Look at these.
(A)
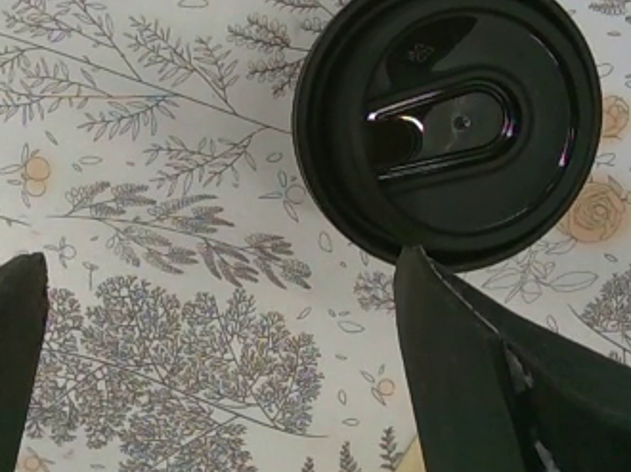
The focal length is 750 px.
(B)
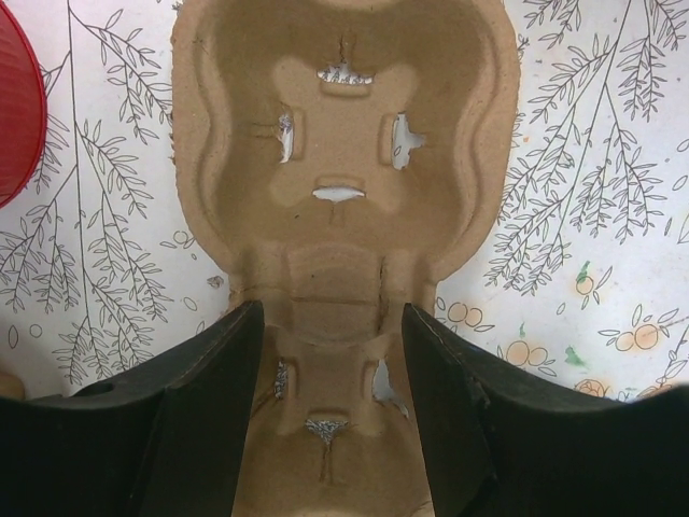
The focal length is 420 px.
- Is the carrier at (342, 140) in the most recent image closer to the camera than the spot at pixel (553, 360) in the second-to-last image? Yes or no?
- No.
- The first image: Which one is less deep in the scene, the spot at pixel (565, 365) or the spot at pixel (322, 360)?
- The spot at pixel (565, 365).
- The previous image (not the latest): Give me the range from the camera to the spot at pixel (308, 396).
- Approximately 33.4 cm.
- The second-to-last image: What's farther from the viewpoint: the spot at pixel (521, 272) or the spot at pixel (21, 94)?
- The spot at pixel (521, 272).
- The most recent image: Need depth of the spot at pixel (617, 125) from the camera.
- Approximately 17.2 cm.
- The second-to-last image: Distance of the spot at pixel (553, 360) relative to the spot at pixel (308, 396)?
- Approximately 24.5 cm.
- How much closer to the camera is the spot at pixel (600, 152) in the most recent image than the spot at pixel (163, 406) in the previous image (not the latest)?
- 15.2 cm.
